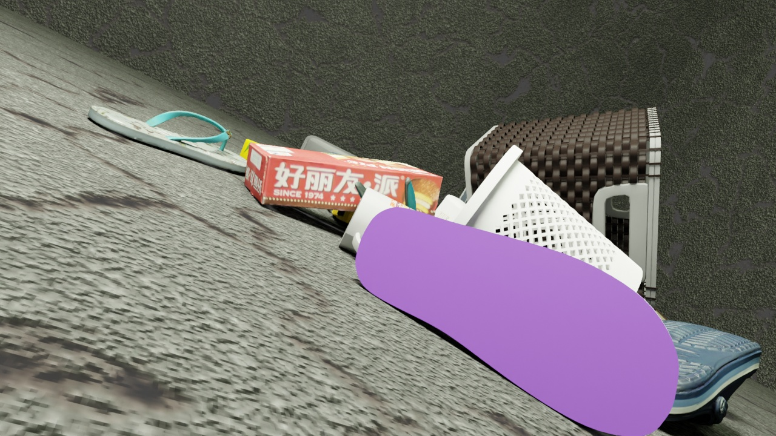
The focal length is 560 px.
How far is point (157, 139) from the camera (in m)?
0.719
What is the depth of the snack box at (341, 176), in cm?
72.7
